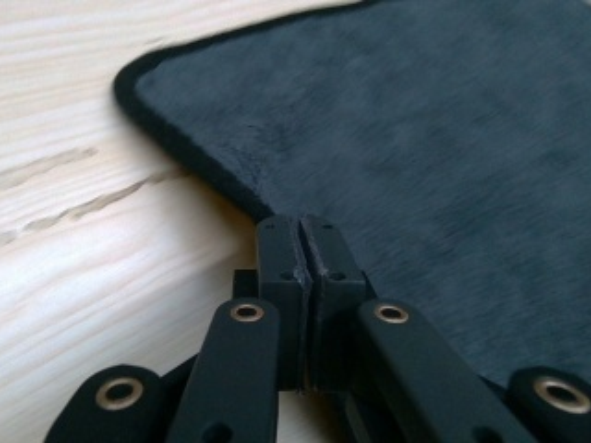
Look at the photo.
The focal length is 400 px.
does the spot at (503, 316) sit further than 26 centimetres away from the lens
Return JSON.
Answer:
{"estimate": false}
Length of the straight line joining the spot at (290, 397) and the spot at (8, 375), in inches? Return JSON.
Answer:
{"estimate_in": 3.1}
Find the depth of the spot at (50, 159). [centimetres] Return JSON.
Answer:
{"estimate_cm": 14.5}
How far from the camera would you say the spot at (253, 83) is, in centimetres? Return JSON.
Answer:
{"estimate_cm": 19.1}
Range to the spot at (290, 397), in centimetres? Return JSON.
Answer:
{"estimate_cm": 10.4}
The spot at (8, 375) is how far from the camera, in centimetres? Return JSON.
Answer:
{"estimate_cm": 10.5}
